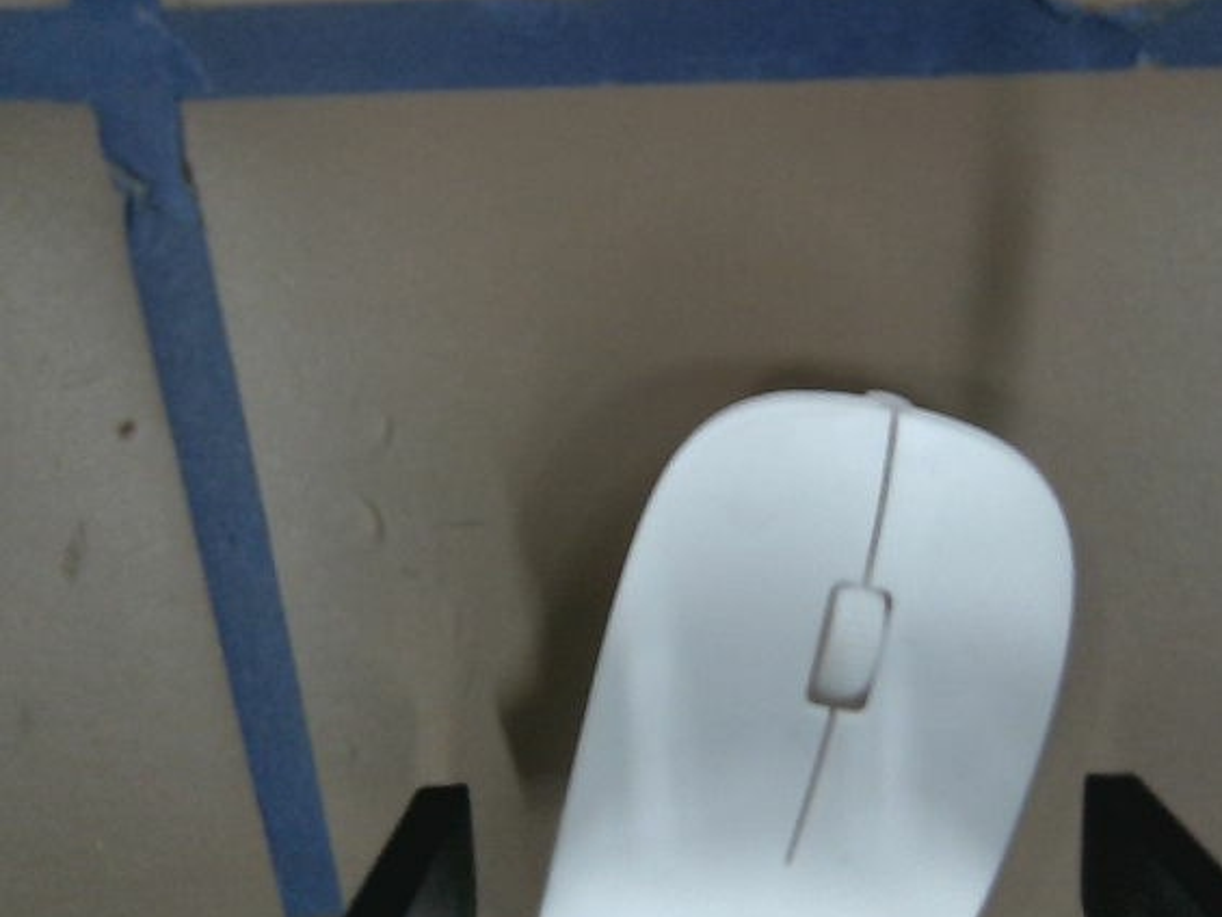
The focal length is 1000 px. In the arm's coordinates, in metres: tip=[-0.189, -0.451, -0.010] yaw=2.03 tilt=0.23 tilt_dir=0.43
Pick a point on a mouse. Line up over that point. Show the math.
Mouse: pixel (825, 697)
Where the gripper would land: (773, 808)
Error right in the image: about 0.004 m
Error up in the image: about 0.038 m
Image right, in the arm's axes = (cos(yaw), sin(yaw)) = (cos(2.03), sin(2.03)) = (-0.443, 0.896)
Image up, in the arm's axes = (-sin(yaw), cos(yaw)) = (-0.896, -0.443)
Move = error right * image right + error up * image up = 0.004 * (-0.443, 0.896) + 0.038 * (-0.896, -0.443) = (-0.036, -0.013) m
Goal = tip + move = (-0.189, -0.451) + (-0.036, -0.013) = (-0.225, -0.464) m
Distance to move = sqrt((-0.036)^2 + (-0.013)^2) = 0.038 m
Lined up before moving (within 0.02 m)? 0.038 >= 0.02, so no
